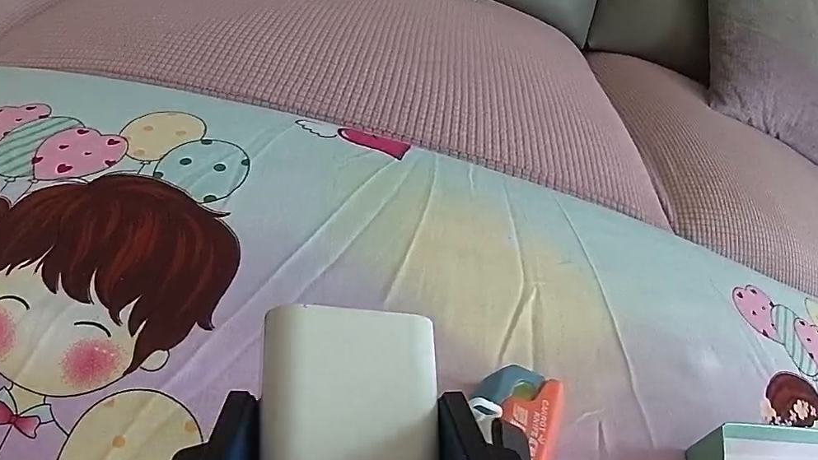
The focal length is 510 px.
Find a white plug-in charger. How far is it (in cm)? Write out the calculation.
Location: (350, 392)
Endpoints: (260, 429), (436, 429)
Apparent span = 436 - 260 = 176 px
Real span ≈ 3.8 cm
Distance from the camera = focal length × real span / apparent span = 510 × 3.8 / 176 = 11.0 cm
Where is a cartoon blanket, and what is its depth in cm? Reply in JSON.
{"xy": [16, 295], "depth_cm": 21.3}
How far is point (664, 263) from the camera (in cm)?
31.7
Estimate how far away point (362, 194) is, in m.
0.304
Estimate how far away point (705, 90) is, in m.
0.671
